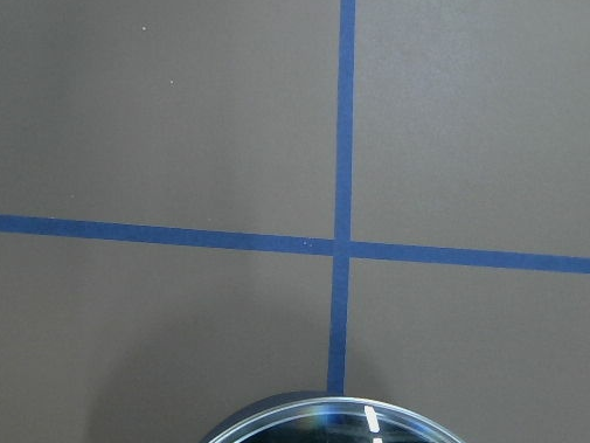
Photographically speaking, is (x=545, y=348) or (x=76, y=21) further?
(x=76, y=21)

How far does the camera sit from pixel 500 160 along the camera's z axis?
0.351m

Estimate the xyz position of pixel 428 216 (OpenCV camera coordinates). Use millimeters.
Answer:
(81, -3, 343)

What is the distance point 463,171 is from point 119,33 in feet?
0.752

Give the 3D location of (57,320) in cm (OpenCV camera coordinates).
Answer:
(-13.2, 5.5, 32.7)

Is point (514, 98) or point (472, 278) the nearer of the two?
point (472, 278)

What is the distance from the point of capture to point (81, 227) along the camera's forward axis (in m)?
0.337

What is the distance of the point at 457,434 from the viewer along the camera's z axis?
0.318 m

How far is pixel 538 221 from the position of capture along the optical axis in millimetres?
344

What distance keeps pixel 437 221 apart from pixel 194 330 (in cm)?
15.7

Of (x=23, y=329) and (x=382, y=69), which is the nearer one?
(x=23, y=329)

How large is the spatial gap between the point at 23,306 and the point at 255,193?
0.470ft

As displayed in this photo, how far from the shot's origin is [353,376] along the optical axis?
12.72 inches

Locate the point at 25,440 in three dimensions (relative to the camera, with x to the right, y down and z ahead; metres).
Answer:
(-0.144, 0.117, 0.313)

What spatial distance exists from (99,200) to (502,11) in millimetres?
284

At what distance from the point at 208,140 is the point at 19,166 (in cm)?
10.9

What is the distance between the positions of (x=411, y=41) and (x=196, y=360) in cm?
23.8

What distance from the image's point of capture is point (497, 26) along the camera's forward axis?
14.52 inches

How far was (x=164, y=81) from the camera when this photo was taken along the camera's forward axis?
1.168ft

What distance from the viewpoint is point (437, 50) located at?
0.364 meters

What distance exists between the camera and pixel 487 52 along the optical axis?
0.365 metres
